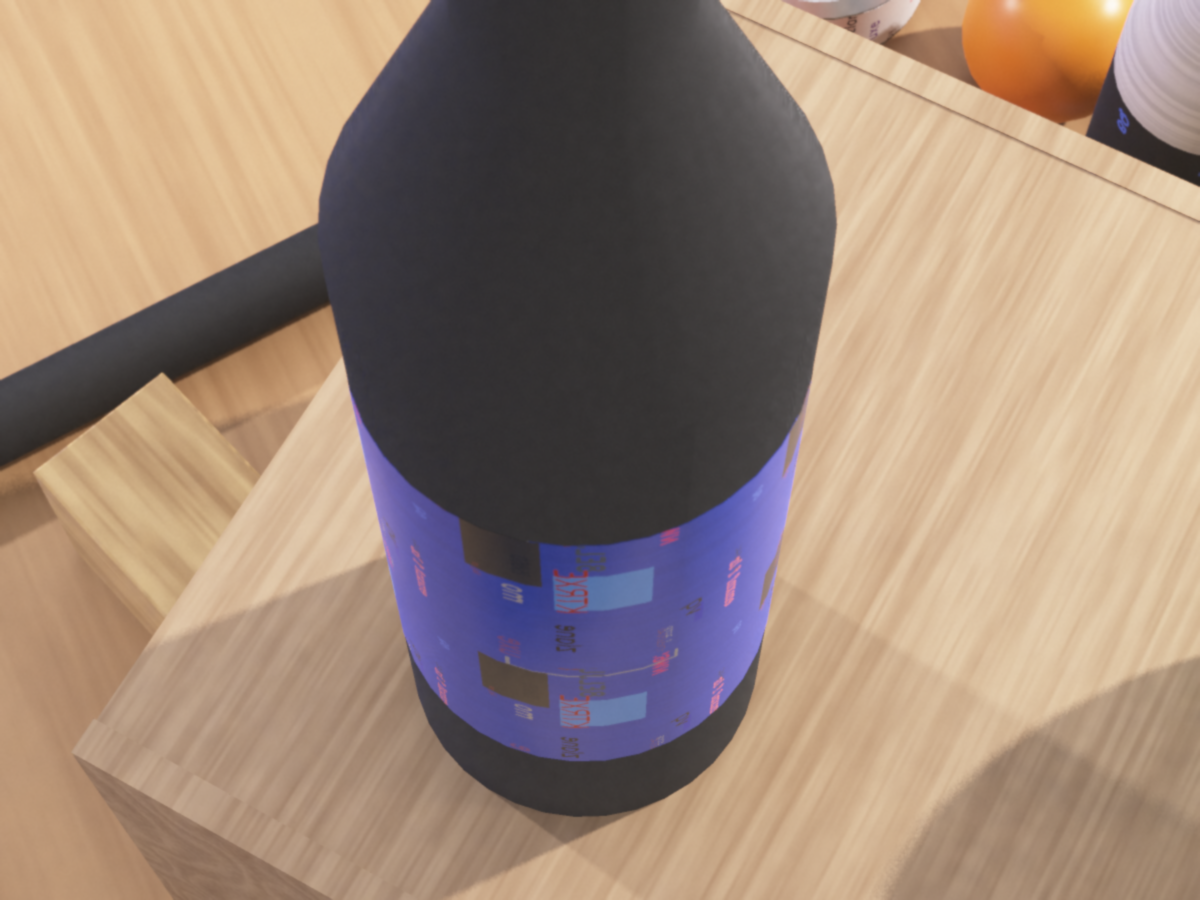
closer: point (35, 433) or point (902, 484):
Point (902, 484)
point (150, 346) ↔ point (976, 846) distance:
35.5 cm
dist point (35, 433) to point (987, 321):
33.1 cm
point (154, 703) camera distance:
49.7 cm
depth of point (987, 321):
53.7 cm
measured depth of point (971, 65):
77.6 cm
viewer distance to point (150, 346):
73.2 cm
